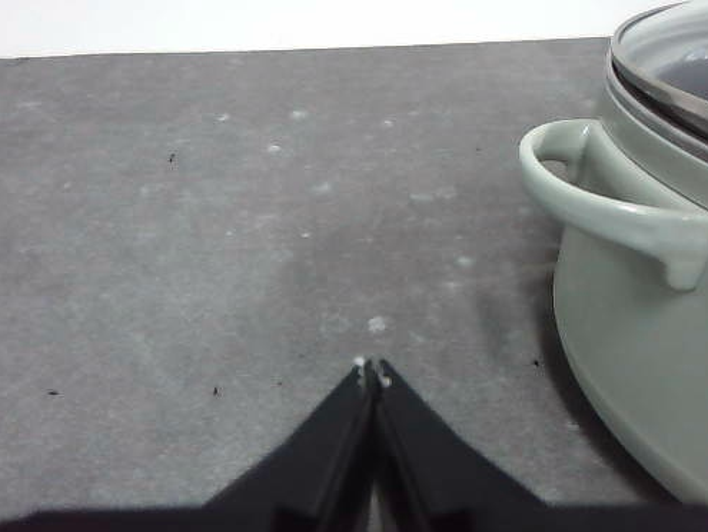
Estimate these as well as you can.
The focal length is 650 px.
**Can you tell how far the point at (223, 276) is from the camera in meters?**
~0.364 metres.

**Can you tell how far the point at (555, 451) is from the camera in meters?**
~0.260 metres.

**Can you tell how far the point at (524, 359) is from the camera in meters?**
~0.302 metres.

**Can you tell how far the point at (468, 122) is from the camera in meters?**
~0.535 metres.

**Can you tell how far the point at (382, 143) is from the camera in meters?**
~0.505 metres.

**Can you tell how far the point at (342, 26) is from the camera in meters?**
~0.714 metres.

